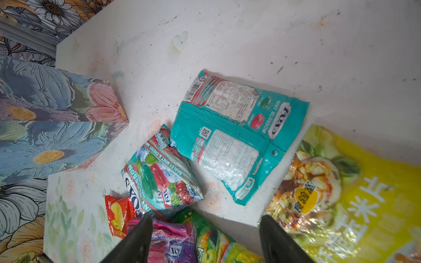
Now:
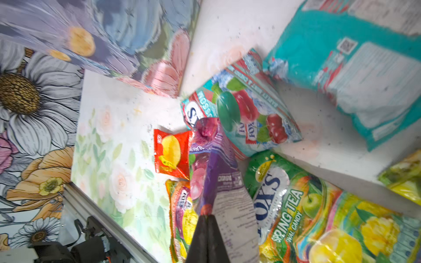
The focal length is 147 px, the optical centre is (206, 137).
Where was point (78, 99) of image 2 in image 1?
hidden
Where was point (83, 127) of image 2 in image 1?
[51, 196]
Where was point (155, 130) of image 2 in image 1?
[106, 196]
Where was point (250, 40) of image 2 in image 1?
[165, 114]
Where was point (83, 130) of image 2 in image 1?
[51, 199]
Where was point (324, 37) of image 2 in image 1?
[192, 125]
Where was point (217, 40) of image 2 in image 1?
[143, 114]
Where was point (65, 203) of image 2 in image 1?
out of view
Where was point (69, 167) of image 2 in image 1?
[41, 238]
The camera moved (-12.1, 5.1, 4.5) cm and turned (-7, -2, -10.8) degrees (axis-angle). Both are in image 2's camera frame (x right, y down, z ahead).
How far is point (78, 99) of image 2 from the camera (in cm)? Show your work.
In image 1: hidden, so can't triangulate
Depth ~ 51.3 cm
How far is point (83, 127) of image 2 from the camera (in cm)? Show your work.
In image 1: (51, 196)
Lens distortion: small
Without the rotation = (51, 196) rotated by (7, 2, 10.8) degrees = (59, 147)
Disparity in x = 59 - 83 = -24 px
Pixels from centre = 59 - 206 = -147 px
Depth = (focal length * move right - pixels from centre * move ahead) / disparity = (147 * (-12.1) - (-147) * 4.5) / (-24) = (-1778.7 - (-661.5)) / (-24) = -1117.2 / (-24) = 46.6 cm
